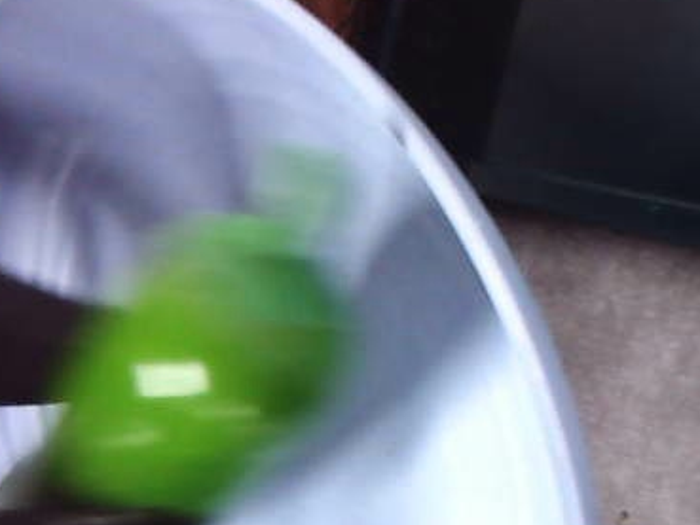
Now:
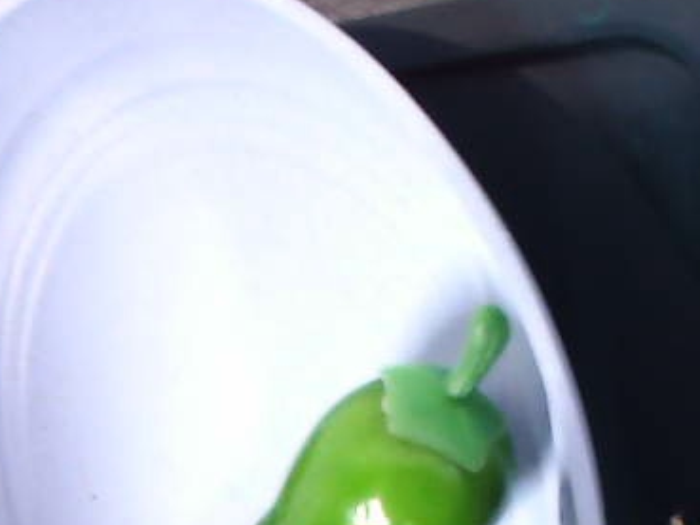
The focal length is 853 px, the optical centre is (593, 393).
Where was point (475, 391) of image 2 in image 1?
moved
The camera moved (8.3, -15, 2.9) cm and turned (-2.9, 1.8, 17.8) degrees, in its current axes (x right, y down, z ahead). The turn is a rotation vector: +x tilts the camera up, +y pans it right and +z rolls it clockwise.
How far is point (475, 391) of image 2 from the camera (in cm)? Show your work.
Match in image 1: it moved, so can't triangulate
Depth by eye ≈ 13.7 cm
